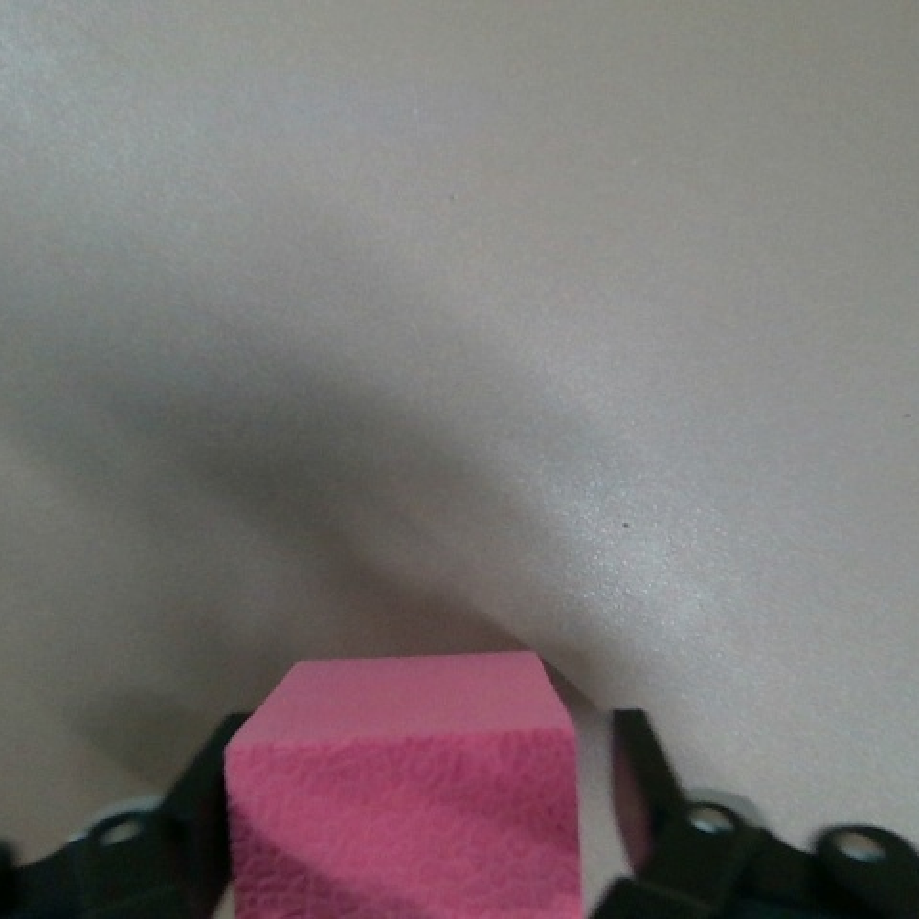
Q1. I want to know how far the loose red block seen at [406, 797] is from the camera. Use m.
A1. About 0.121 m

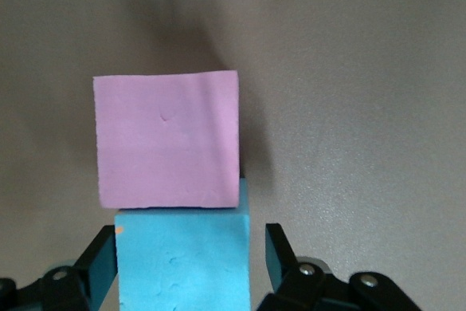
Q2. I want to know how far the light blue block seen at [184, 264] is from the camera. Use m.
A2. About 0.133 m

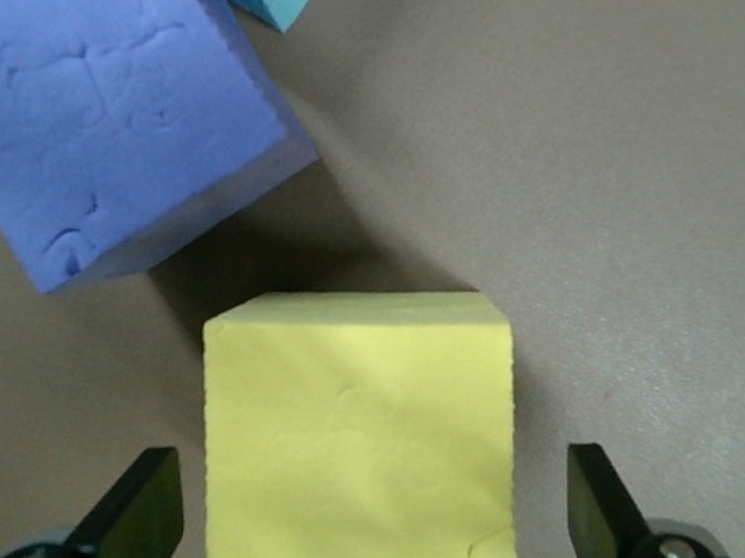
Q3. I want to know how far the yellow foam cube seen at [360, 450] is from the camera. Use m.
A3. About 0.122 m

